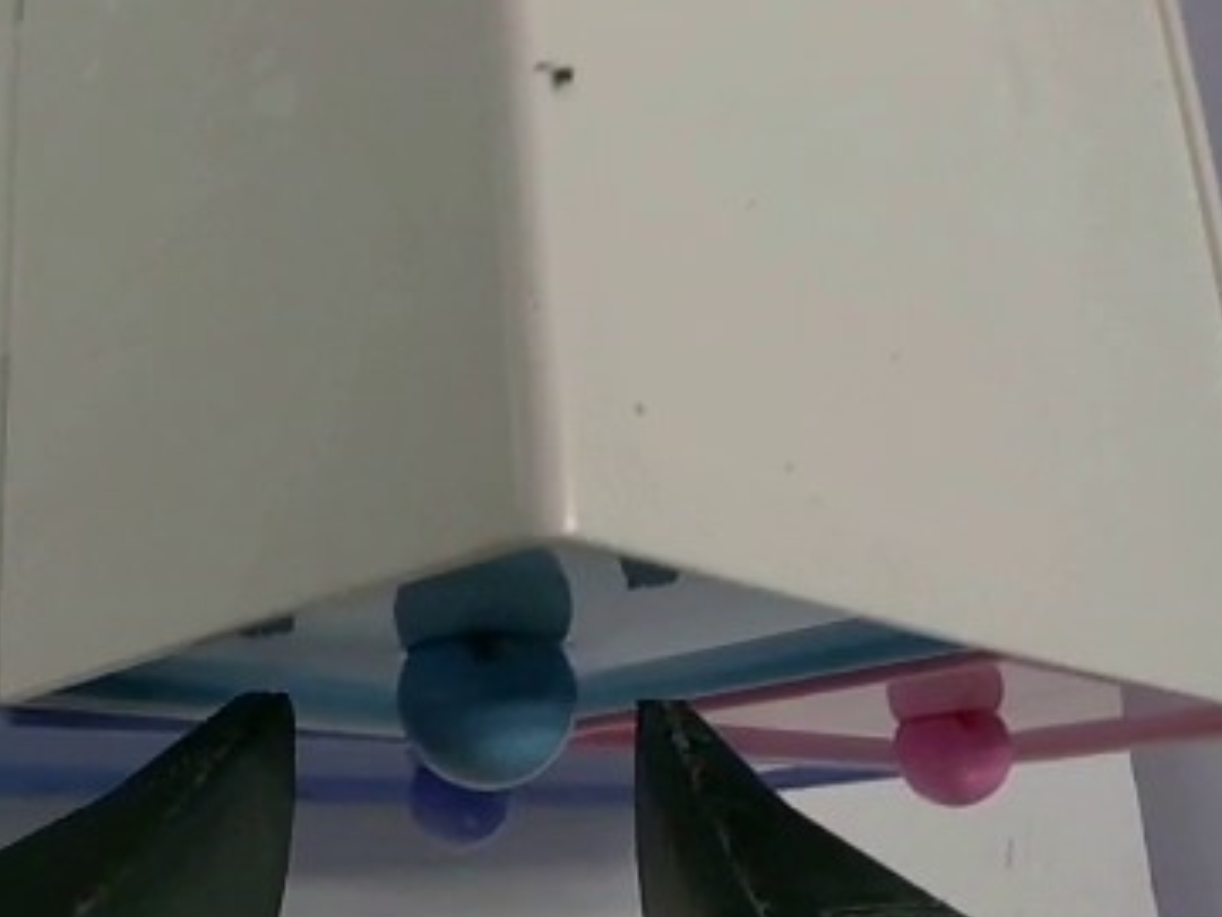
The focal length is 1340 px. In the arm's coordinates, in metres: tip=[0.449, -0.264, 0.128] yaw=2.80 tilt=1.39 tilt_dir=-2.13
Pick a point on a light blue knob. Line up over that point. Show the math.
Light blue knob: pixel (483, 704)
Spot straight below the gripper: (459, 726)
Gap right in the image ≈ -0.010 m
Gap up in the image ≈ -0.002 m
Image right, in the arm's axes = (cos(yaw), sin(yaw)) = (cos(2.80), sin(2.80)) = (-0.942, 0.335)
Image up, in the arm's axes = (-sin(yaw), cos(yaw)) = (-0.335, -0.942)
Move = gap right * image right + gap up * image up = -0.010 * (-0.942, 0.335) + (-0.002) * (-0.335, -0.942) = (0.010, -0.001) m
Target = tip + move = (0.449, -0.264) + (0.010, -0.001) = (0.459, -0.265) m
Length of the move = sqrt(0.010^2 + (-0.001)^2) = 0.010 m
Already lined up (within 0.02 m)? 0.010 < 0.02, so yes
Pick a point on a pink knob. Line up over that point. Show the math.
Pink knob: pixel (948, 742)
Spot straight below the gripper: (459, 726)
Gap right in the image ≈ 0.101 m
Gap up in the image ≈ 0.018 m
Image right, in the arm's axes = (cos(yaw), sin(yaw)) = (cos(2.80), sin(2.80)) = (-0.942, 0.335)
Image up, in the arm's axes = (-sin(yaw), cos(yaw)) = (-0.335, -0.942)
Move = gap right * image right + gap up * image up = 0.101 * (-0.942, 0.335) + 0.018 * (-0.335, -0.942) = (-0.101, 0.017) m
Target = tip + move = (0.449, -0.264) + (-0.101, 0.017) = (0.348, -0.247) m
Length of the move = sqrt((-0.101)^2 + 0.017^2) = 0.102 m
Already lined up (within 0.02 m)? 0.102 >= 0.02, so no
